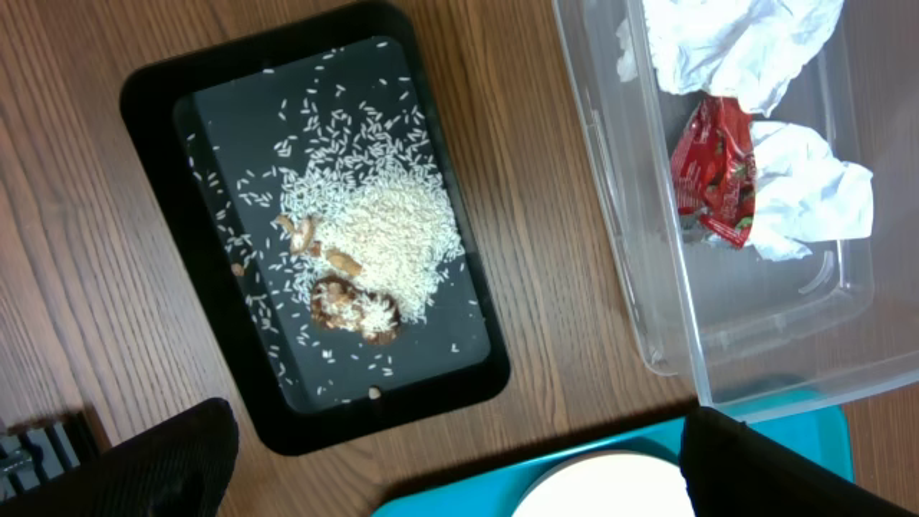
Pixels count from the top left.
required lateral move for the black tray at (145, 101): left
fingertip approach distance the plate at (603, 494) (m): 0.19
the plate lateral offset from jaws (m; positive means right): 0.12
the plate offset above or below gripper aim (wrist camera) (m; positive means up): -0.28
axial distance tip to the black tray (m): 0.23
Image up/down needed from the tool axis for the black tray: up
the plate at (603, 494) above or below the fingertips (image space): below
